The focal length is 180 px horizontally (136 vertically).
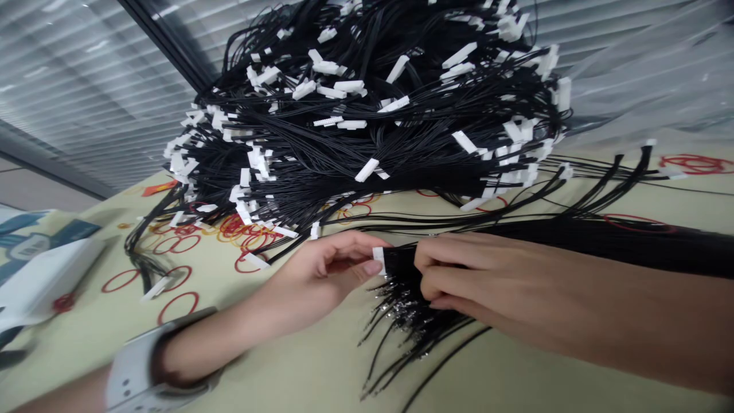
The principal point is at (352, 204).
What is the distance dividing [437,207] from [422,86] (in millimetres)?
170

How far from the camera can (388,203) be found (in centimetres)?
24.3

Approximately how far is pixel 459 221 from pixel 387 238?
0.272 feet

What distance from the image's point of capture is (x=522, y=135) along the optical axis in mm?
185

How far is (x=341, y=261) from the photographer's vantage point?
17.2 cm

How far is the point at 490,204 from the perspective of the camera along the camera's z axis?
0.678 ft

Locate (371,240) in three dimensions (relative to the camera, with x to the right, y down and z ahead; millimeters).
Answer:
(16, 40, 153)

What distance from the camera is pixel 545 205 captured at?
0.633 ft

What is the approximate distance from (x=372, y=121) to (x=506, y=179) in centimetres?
17.1

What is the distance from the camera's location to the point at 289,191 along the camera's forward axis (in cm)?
21.0

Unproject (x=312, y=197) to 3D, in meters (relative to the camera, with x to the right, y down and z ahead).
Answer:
(-0.050, -0.012, 0.221)

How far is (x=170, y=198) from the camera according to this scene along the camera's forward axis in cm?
26.7

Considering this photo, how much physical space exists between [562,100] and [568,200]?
0.431 feet

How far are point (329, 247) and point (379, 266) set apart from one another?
1.78 inches

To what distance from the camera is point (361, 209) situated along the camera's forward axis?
0.795 ft

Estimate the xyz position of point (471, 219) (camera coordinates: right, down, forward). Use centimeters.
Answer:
(12.9, 2.1, 19.7)

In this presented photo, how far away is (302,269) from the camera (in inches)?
4.86
